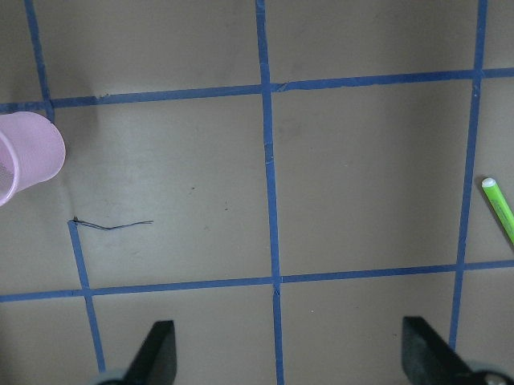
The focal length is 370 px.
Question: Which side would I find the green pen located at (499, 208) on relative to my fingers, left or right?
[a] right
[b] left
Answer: [a]

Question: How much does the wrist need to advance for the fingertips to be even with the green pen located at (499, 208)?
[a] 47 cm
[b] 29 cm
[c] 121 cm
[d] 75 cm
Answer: [b]

